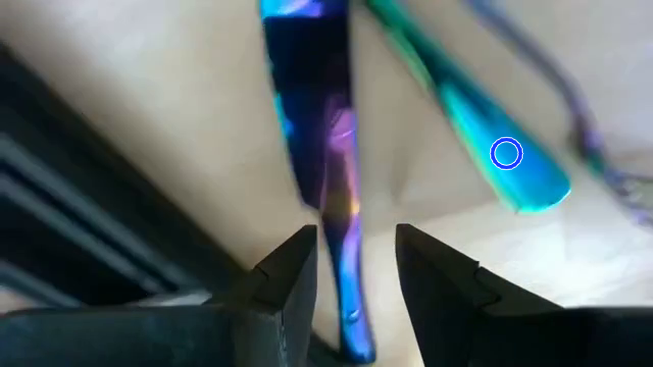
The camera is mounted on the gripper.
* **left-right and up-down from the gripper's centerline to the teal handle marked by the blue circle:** 4.2 cm to the right, 3.1 cm up.
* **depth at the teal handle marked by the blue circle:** 9.7 cm.
